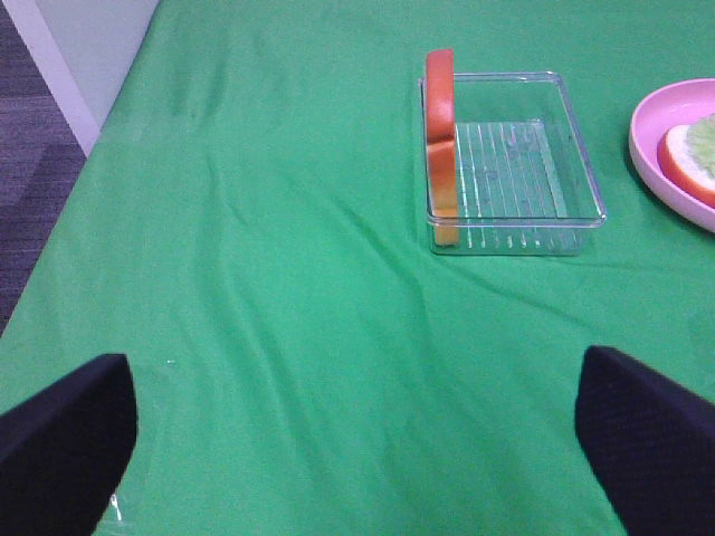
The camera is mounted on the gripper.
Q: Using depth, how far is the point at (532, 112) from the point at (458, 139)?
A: ~8cm
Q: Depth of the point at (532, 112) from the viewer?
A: ~56cm
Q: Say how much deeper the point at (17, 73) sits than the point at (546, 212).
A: ~161cm
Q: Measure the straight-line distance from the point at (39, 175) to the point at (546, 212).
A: ~169cm
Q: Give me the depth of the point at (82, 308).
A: ~43cm
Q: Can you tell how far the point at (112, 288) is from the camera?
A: ~45cm
